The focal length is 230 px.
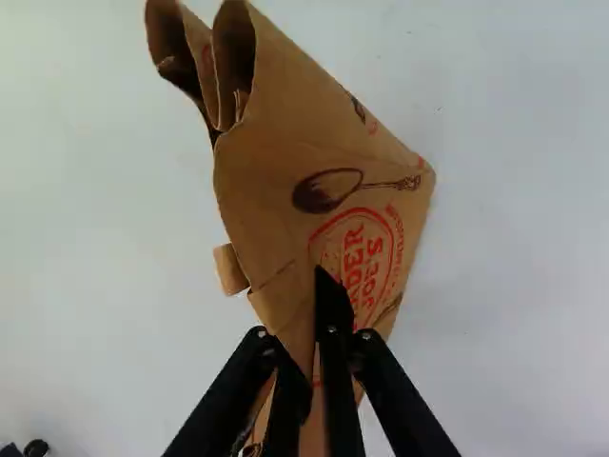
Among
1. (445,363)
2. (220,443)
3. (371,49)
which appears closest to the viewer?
(220,443)

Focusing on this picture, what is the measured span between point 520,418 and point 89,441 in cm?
134.6

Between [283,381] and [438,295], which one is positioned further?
[438,295]

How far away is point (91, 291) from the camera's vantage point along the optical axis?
2.046 ft

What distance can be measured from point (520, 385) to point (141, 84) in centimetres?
93.7

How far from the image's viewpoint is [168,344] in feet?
1.916

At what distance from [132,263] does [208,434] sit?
2.085ft

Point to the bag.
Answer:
[275,176]

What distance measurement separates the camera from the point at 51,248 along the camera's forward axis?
0.635 metres

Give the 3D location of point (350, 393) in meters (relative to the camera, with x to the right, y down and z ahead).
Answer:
(0.016, 0.066, 0.095)

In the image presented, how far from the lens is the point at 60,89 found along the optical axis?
1.710 ft

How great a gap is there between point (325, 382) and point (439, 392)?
470mm

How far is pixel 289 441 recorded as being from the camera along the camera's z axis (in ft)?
0.257

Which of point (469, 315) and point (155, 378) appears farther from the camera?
point (155, 378)

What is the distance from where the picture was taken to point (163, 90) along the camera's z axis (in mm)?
454

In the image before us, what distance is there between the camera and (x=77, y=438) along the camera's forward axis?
2.690ft

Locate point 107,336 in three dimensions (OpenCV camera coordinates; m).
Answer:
(-0.593, 0.287, 0.643)

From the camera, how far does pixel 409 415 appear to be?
8.5cm
